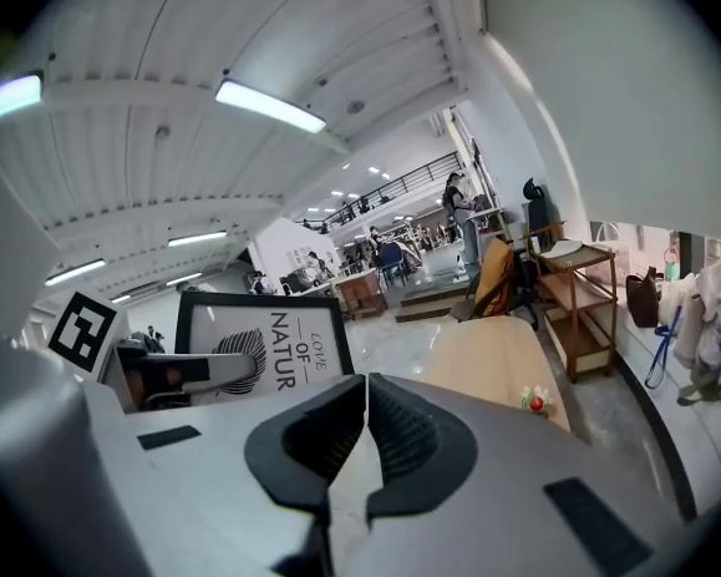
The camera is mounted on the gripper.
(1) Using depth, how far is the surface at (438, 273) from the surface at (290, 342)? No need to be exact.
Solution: 3.5 m.
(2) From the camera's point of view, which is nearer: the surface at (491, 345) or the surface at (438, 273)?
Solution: The surface at (491, 345).
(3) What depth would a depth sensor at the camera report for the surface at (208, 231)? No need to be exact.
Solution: 3.4 m.
